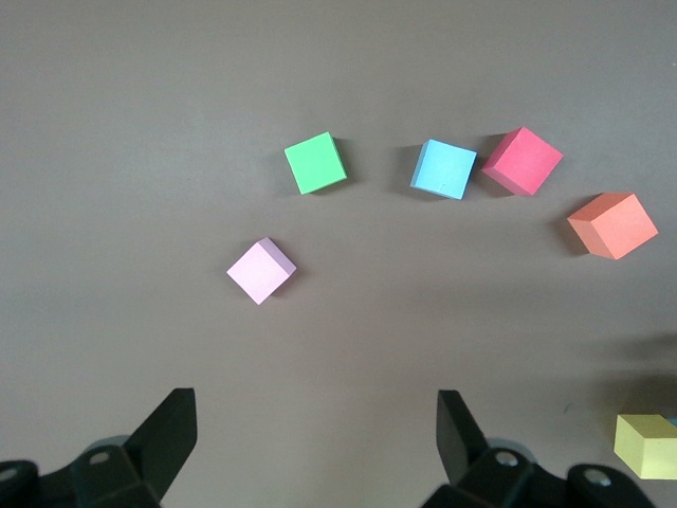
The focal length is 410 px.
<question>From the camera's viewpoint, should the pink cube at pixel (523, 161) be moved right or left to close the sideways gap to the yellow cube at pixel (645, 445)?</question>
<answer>Right</answer>
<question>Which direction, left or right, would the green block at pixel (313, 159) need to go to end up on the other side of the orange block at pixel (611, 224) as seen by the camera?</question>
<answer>Right</answer>
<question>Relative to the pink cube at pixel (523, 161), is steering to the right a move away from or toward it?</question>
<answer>Toward</answer>
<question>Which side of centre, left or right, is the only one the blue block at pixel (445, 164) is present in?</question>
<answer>Right</answer>
